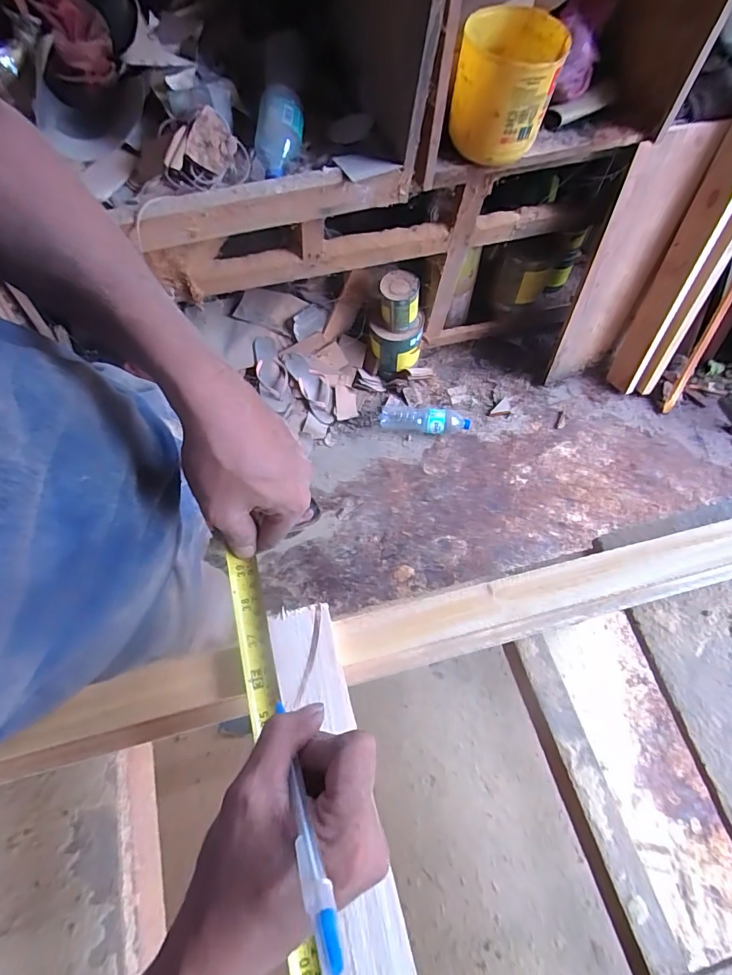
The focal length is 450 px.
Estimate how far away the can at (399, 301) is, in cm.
127.8
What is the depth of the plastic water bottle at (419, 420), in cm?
141.8
